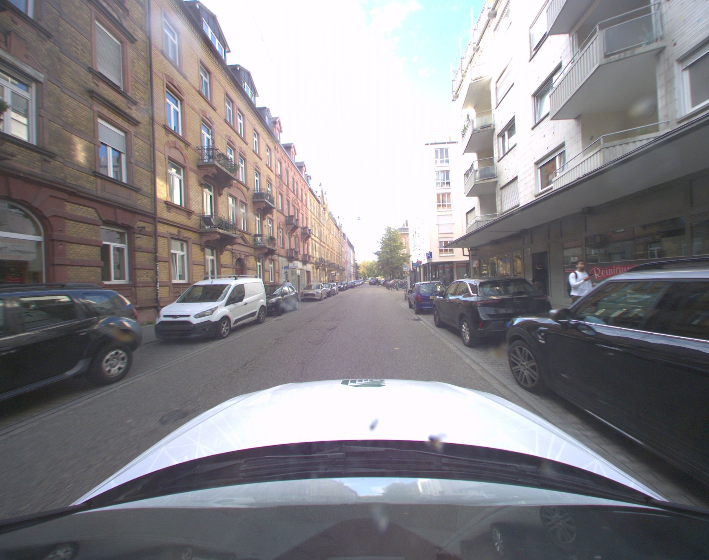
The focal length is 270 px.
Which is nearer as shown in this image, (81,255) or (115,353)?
(115,353)

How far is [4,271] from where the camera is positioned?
7629 mm

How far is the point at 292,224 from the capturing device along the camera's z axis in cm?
2848

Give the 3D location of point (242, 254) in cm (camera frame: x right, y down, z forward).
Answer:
(-826, -167, 1871)

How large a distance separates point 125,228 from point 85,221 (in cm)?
162

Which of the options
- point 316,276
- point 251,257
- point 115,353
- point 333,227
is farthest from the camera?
point 333,227

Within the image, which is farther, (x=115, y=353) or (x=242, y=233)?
(x=242, y=233)

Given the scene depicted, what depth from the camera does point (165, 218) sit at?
38.9 ft

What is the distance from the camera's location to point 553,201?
8.12 metres

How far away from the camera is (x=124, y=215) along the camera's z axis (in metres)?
9.94

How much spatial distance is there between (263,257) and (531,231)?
1898 centimetres

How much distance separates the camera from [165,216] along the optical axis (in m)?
11.9

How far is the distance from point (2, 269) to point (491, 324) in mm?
13495

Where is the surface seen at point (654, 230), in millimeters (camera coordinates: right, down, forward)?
(11417, -1845, 10256)

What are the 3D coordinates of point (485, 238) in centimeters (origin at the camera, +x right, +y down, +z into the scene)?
(720, -223, 1517)

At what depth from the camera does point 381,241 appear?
2145 inches

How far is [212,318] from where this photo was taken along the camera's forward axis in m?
7.40

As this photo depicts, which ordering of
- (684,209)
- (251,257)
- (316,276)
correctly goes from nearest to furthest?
(684,209), (251,257), (316,276)

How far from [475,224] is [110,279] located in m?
17.5

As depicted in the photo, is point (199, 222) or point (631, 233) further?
point (199, 222)

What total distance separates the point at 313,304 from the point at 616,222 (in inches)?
628

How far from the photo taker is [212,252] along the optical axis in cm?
1592

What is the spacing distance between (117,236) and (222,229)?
4624 mm
